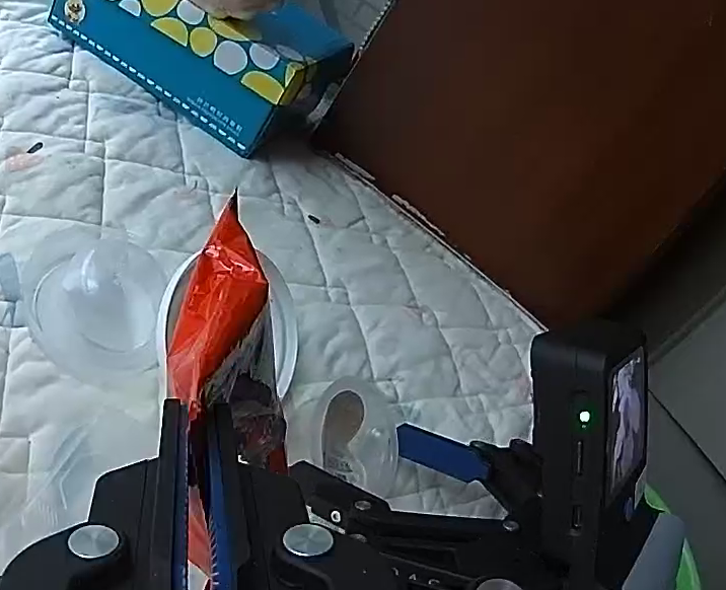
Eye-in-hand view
Weighing the spot at (1, 71) against the spot at (629, 133) for camera distance, the nearer is the spot at (1, 71).
In this image, the depth of the spot at (659, 93) is roughly 438 millimetres.
In this image, the depth of the spot at (620, 434) is roughly 207 millimetres.
The distance from the camera to the spot at (293, 517) is 92 millimetres.
Of the spot at (496, 61) and the spot at (682, 468), the more remote from the camera is the spot at (682, 468).
The vector from the spot at (496, 61) to the spot at (682, 468) has a length of 697 millimetres.
The 3D distance between the spot at (1, 71) and the spot at (620, 434) comes to 458 millimetres.
